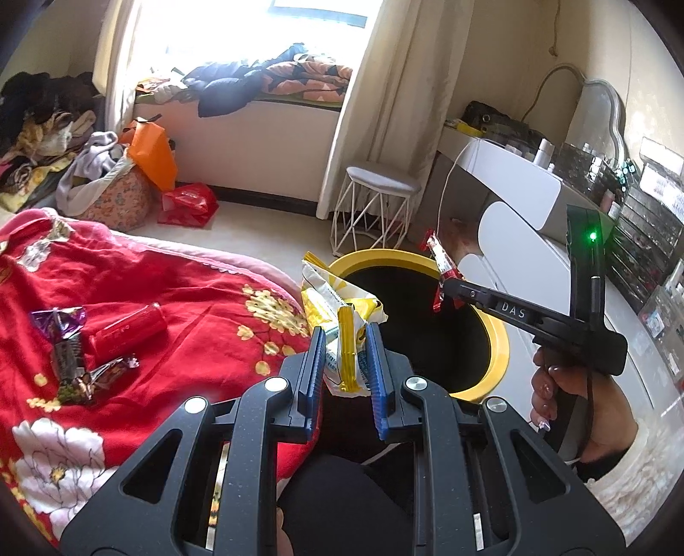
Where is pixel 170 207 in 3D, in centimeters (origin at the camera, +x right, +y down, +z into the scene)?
(-95.8, -36.5, 122.0)

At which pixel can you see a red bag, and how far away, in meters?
[188,205], 1.234 meters

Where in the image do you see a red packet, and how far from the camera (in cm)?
(128, 335), 19.3 cm

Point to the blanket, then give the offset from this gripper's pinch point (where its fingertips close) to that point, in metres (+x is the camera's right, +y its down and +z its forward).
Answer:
(141, 282), offset (-0.255, -0.023, 0.135)

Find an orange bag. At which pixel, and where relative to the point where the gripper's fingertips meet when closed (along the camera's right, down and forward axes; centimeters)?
(154, 155), offset (-101.0, -66.6, 92.1)

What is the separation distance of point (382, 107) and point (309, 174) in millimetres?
568

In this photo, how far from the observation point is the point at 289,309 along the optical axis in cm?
33.6

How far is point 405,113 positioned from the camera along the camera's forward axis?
3.648 ft

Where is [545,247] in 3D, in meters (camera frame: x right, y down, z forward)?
(0.466, -0.057, 0.469)

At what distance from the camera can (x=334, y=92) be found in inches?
44.54

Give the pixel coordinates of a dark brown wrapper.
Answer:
(90, 375)

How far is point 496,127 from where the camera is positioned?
3.125 ft

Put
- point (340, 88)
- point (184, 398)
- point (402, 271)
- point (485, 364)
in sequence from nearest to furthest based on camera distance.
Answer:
point (184, 398)
point (485, 364)
point (402, 271)
point (340, 88)

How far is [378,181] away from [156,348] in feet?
3.278

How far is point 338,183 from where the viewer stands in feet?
4.013

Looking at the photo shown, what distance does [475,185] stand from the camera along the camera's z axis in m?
1.312

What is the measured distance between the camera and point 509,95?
1012 mm

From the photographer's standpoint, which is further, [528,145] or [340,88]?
[340,88]

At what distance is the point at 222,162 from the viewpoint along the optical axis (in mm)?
1377

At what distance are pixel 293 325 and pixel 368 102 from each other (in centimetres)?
112.7

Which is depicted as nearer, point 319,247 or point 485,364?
point 485,364

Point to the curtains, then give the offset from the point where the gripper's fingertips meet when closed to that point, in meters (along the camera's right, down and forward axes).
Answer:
(384,107), offset (0.209, -0.845, 0.964)

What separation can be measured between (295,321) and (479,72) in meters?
1.534
